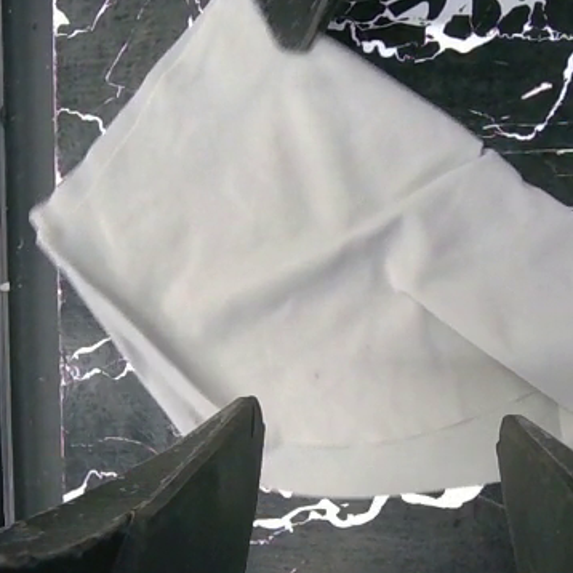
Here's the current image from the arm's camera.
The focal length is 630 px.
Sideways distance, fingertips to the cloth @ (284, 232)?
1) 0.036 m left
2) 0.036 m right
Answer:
1
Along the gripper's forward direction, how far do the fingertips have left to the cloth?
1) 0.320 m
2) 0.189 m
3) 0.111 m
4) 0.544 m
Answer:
3
